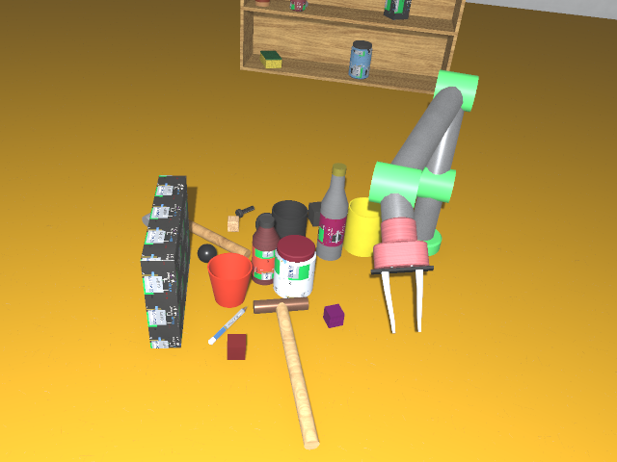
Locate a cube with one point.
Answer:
(236, 346)

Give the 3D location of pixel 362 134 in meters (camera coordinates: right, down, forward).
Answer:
(0.178, -0.323, 1.861)

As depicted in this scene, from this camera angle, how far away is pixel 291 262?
1110mm

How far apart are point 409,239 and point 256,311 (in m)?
0.34

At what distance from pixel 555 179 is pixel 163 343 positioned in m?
1.28

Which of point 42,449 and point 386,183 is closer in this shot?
point 42,449

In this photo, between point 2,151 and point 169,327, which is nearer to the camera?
point 169,327

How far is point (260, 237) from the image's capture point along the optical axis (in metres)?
1.14

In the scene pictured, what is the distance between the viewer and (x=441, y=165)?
1224mm

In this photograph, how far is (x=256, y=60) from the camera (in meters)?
2.35

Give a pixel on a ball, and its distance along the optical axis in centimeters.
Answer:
(206, 252), 121.8 centimeters

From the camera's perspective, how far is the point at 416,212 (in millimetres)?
1295

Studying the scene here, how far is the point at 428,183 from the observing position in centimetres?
123.1

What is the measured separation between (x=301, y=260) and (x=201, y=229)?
1.037ft

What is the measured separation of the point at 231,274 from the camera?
1167mm

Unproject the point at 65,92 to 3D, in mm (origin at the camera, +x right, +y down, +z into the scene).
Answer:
(-847, -481, 1944)

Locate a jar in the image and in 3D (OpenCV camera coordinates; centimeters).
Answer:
[294, 267], at (-2.8, 7.2, 111.0)

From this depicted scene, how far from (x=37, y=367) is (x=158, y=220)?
32.9cm

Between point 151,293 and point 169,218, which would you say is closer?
point 151,293

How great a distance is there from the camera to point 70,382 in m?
0.95
